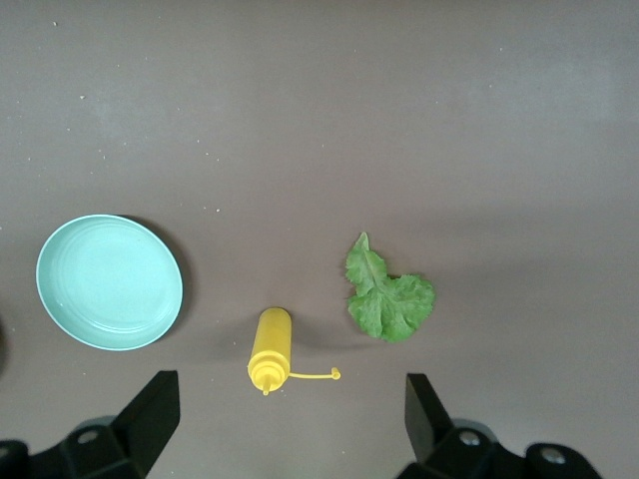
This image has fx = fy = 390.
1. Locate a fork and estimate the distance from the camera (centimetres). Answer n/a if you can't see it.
n/a
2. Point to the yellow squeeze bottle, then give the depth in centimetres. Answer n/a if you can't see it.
(271, 348), 45.2 centimetres
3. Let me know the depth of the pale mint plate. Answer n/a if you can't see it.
55.1 centimetres
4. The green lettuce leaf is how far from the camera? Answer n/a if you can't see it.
55.4 centimetres
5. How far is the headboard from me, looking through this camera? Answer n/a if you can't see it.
n/a
